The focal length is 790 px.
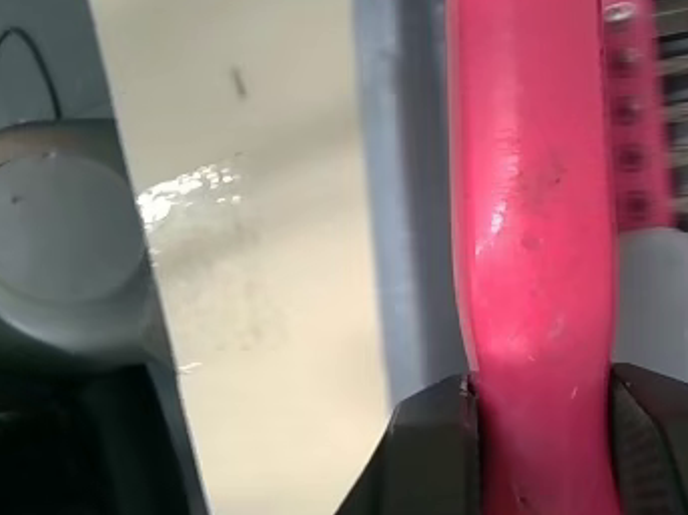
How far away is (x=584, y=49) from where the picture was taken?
90 mm

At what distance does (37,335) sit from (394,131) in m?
0.21

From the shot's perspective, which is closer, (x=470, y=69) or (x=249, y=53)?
(x=470, y=69)

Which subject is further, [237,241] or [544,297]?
[237,241]

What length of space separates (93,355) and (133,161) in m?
0.14

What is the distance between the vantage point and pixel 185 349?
0.19 meters

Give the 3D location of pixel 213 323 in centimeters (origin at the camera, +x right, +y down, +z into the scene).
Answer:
(-2.9, 1.5, 18.5)

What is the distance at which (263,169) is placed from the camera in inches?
7.12

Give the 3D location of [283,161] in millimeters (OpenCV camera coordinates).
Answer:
(-12, -21, 179)

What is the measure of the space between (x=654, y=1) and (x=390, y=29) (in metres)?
0.04

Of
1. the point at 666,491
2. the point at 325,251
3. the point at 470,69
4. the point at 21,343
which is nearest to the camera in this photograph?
the point at 666,491

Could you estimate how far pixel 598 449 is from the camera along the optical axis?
83 millimetres

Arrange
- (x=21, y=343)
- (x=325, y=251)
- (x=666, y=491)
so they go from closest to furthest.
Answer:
1. (x=666, y=491)
2. (x=325, y=251)
3. (x=21, y=343)

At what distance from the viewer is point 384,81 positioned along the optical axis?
14.2 cm

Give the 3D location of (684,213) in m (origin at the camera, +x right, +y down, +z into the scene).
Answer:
(0.055, -0.007, 0.122)

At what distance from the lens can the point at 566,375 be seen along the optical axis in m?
0.08

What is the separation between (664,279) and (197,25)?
12.4 centimetres

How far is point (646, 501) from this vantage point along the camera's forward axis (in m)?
0.07

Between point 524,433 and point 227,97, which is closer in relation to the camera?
point 524,433

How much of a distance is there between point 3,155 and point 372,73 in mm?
222

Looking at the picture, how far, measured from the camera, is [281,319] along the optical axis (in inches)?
6.95

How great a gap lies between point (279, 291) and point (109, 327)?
155 millimetres

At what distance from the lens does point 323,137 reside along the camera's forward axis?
0.17m
